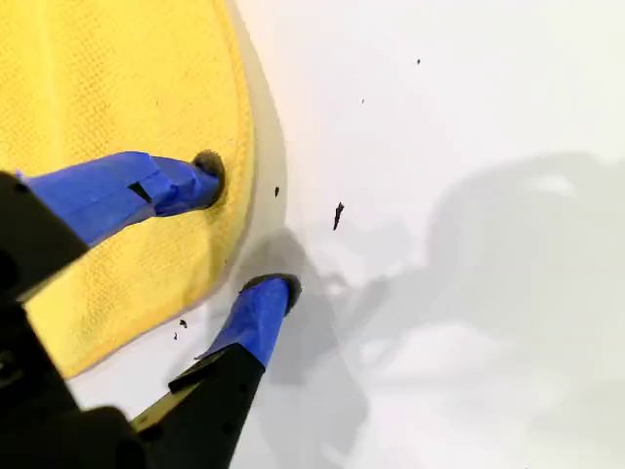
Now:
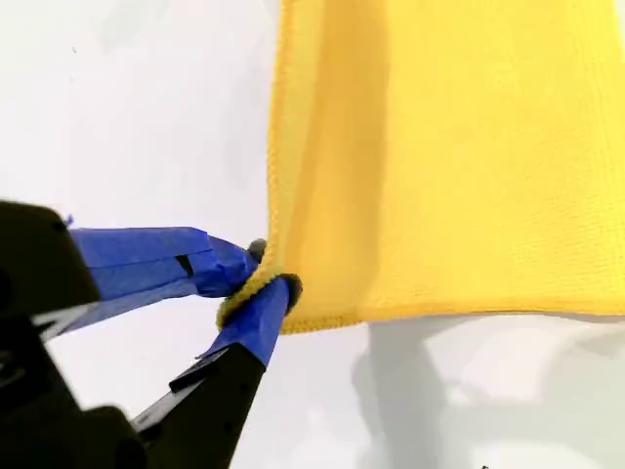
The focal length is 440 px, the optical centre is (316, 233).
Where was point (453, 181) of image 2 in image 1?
out of view
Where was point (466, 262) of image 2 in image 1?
out of view
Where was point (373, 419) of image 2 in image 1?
out of view
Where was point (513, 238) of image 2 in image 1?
out of view
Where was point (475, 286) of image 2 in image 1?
out of view
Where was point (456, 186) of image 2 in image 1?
out of view
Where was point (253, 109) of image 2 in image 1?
out of view
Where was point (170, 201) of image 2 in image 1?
out of view
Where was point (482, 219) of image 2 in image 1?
out of view
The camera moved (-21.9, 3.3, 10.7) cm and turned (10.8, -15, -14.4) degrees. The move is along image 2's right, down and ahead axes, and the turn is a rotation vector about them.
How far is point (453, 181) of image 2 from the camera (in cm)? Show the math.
In image 1: out of view, so can't triangulate
Depth by eye ~ 19.0 cm
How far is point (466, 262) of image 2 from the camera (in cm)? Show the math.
In image 1: out of view, so can't triangulate
Depth by eye ~ 18.3 cm
